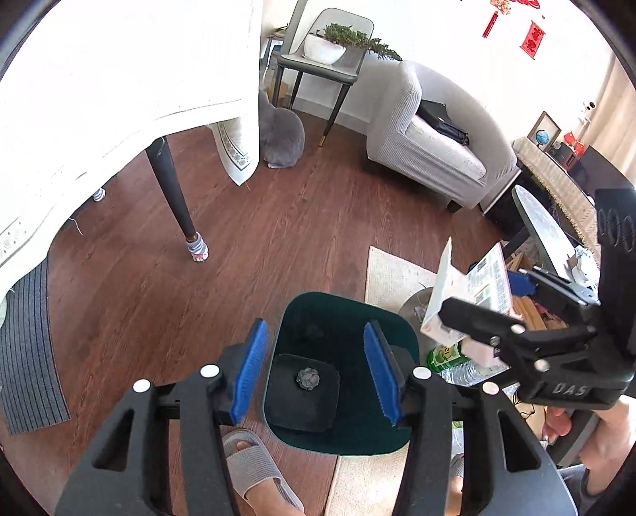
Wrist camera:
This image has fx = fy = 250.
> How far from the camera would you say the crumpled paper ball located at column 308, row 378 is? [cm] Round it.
50 cm
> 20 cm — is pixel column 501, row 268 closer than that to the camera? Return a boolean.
true
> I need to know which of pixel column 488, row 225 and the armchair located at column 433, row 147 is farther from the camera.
pixel column 488, row 225
